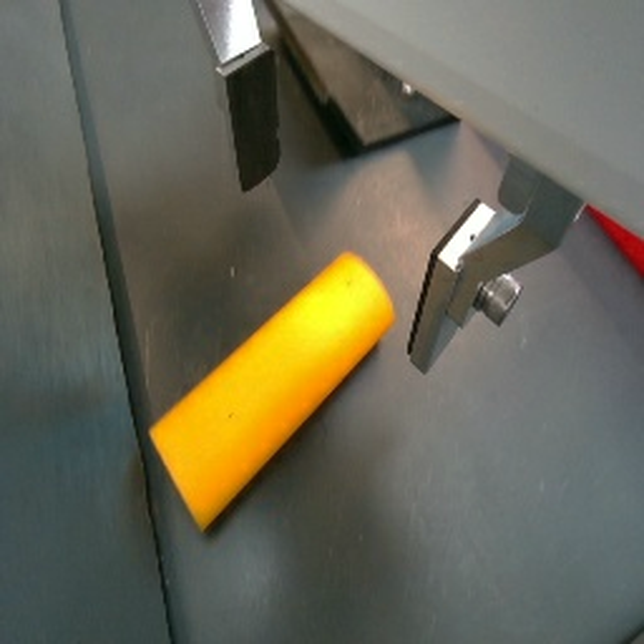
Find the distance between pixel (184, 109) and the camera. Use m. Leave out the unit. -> 0.246
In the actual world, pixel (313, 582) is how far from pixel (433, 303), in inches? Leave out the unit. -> 3.4
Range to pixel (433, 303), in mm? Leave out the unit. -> 108
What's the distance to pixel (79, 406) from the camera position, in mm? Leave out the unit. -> 136
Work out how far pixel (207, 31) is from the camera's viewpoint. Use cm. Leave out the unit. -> 13.3
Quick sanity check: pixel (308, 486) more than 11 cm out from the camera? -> yes
